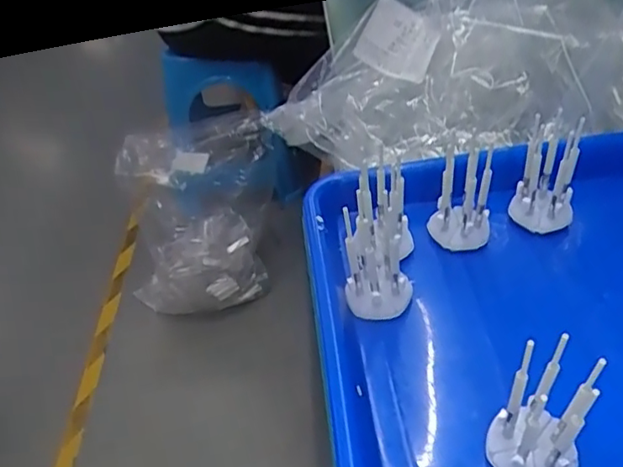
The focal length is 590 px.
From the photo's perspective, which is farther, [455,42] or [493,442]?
[455,42]

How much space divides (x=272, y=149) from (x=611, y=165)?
3.137 ft

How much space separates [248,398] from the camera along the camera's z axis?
117.3 cm

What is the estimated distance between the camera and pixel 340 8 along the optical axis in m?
0.771

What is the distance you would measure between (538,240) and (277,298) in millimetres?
1087

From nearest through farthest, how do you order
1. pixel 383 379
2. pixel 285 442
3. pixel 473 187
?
1. pixel 383 379
2. pixel 473 187
3. pixel 285 442

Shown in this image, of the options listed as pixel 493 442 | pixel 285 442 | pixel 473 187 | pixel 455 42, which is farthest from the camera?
pixel 285 442

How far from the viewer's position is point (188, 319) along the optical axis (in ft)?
4.605

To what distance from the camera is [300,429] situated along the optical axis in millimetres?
1117

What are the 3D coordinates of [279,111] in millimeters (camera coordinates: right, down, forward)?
(-25, -97, 471)

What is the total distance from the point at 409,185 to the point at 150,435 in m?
0.959

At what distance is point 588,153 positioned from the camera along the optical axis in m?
0.430

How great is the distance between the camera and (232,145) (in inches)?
49.10

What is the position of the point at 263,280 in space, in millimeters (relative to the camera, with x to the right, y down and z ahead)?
(-117, 114, 1442)

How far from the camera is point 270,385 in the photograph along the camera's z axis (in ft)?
3.852

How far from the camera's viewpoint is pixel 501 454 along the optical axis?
0.270m

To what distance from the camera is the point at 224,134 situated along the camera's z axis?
4.352ft

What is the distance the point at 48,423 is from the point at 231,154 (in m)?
0.896

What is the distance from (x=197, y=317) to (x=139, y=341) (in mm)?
150

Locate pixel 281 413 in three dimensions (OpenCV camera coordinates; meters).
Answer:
(-0.058, 0.346, 1.134)

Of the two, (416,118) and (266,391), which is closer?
(416,118)

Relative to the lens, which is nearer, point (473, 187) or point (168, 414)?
point (473, 187)

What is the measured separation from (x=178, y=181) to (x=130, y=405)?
1.610 ft
